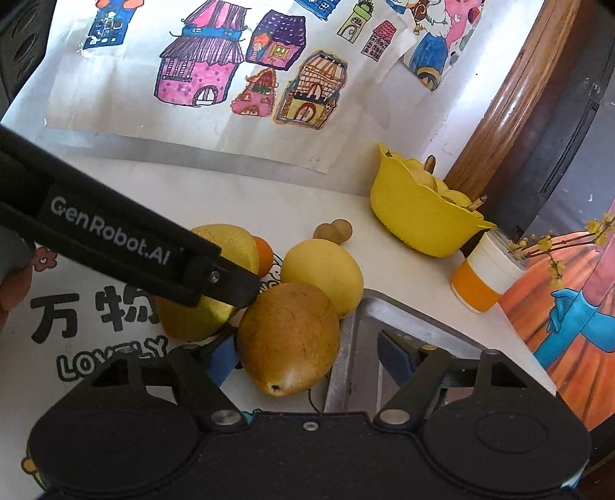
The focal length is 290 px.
<question>Can the hand, opened 2.9 inches, get around the brown round fruit at x=289, y=332? (Y/N)</question>
<answer>Y.</answer>
<question>Do you think the yellow bowl at x=428, y=223 or the brown round fruit at x=289, y=332 is closer to the camera? Tell me briefly.</question>
<answer>The brown round fruit, it seems.</answer>
